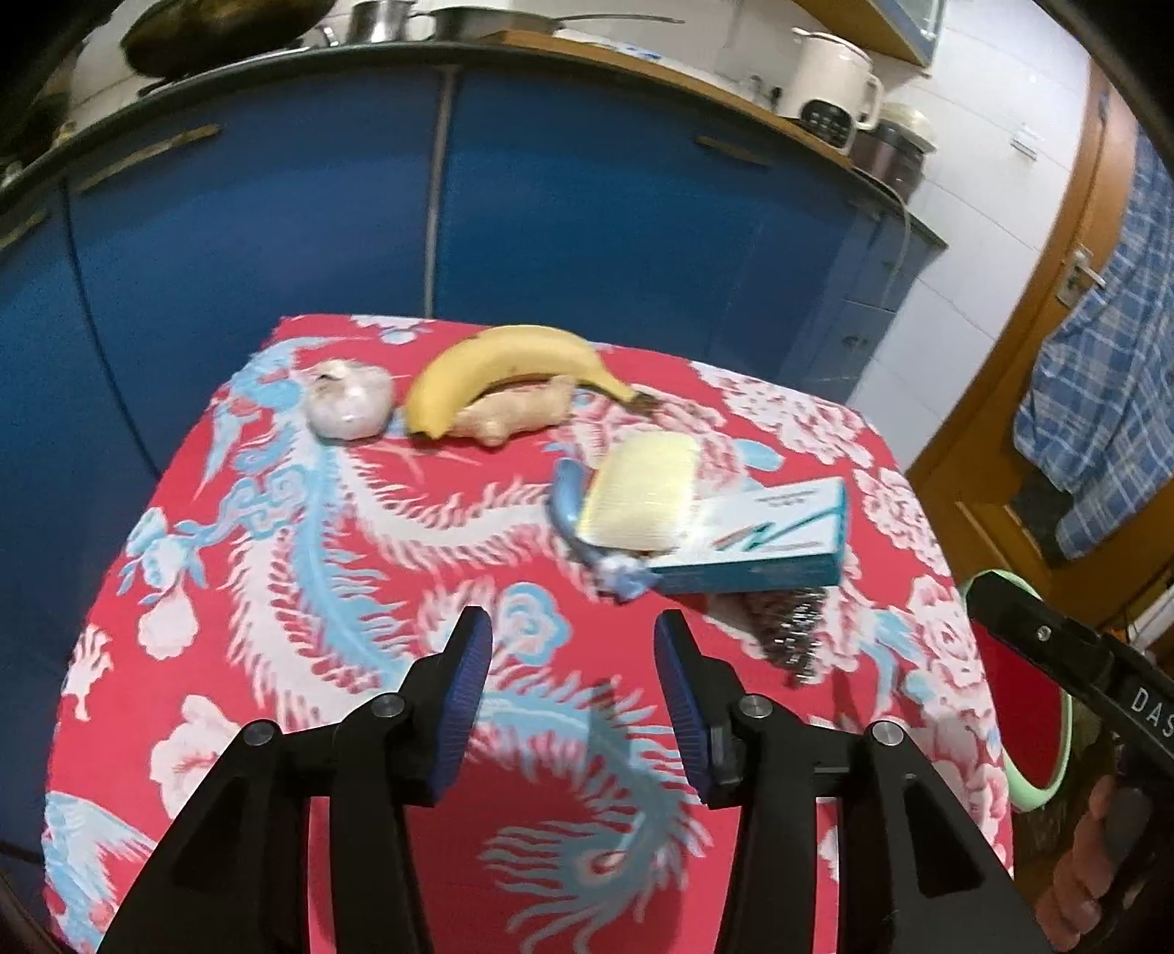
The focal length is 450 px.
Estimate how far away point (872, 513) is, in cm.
29.2
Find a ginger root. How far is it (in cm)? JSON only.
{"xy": [513, 414], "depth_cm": 25.4}
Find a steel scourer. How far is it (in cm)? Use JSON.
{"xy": [785, 630], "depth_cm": 18.9}
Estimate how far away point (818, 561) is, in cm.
15.4
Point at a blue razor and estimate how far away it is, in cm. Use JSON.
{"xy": [573, 514], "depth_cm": 21.9}
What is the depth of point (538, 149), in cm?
35.6
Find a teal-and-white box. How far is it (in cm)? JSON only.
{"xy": [763, 543], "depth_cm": 17.5}
